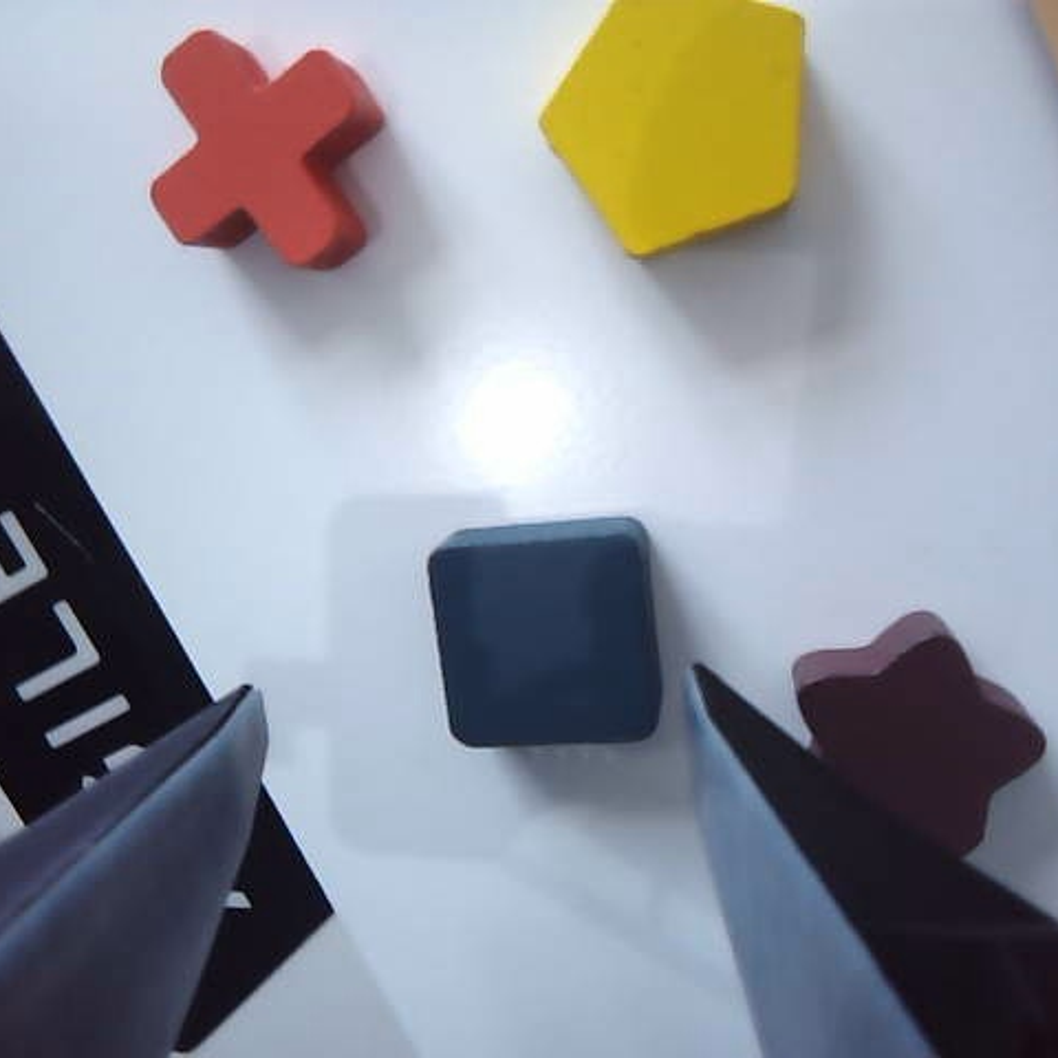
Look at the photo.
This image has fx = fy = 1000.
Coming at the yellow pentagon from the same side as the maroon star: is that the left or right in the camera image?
right
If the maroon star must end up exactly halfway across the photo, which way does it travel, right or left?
left
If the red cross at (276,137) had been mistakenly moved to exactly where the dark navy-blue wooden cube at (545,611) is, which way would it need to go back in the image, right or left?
left
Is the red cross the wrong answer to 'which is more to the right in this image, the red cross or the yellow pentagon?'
yes
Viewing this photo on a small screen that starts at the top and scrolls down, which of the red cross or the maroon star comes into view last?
the maroon star
